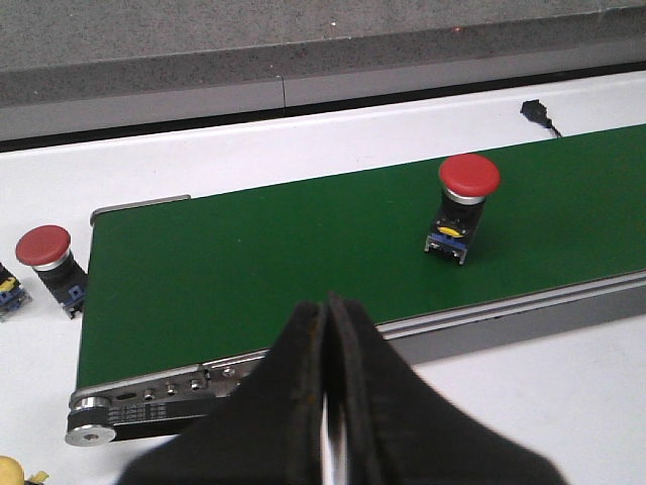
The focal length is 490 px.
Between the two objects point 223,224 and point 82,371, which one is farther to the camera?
point 223,224

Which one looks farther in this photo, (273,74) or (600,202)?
(273,74)

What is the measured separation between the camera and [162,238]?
382mm

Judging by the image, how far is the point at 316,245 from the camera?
0.377 meters

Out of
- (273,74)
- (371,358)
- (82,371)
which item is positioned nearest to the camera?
(371,358)

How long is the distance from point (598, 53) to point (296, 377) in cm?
68.7

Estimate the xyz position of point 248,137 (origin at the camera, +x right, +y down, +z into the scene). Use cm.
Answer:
(-8.6, -9.4, 56.9)

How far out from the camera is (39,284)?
0.438m

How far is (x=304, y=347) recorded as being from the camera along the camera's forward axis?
9.1 cm

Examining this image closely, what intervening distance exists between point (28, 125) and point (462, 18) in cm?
49.3

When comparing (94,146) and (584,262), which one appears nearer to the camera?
(584,262)

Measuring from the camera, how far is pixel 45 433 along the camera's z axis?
0.353 meters

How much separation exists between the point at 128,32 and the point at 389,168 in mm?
329

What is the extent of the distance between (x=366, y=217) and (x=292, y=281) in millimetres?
83

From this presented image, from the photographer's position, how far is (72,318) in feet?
1.358

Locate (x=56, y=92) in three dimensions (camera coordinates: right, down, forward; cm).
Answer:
(-27.9, -13.3, 52.1)

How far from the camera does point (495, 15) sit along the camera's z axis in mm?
556

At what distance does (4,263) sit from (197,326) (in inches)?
9.46

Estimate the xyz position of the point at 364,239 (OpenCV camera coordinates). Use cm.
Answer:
(3.1, 1.5, 37.8)

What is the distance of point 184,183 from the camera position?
52.1cm

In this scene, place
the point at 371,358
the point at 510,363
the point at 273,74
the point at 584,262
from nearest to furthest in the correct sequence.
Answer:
the point at 371,358 → the point at 584,262 → the point at 510,363 → the point at 273,74

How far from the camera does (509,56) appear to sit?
59.9cm
